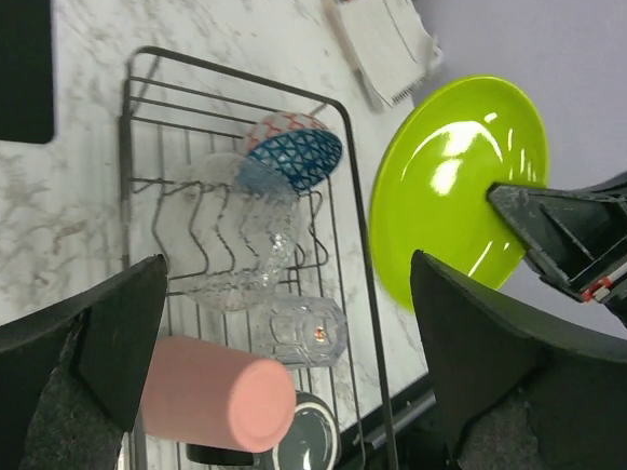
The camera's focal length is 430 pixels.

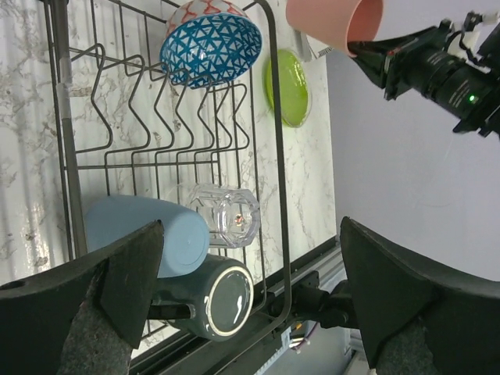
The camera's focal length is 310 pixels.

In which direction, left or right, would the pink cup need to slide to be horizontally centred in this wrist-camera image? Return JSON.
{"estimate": "left"}
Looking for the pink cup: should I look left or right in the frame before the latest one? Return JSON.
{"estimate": "left"}
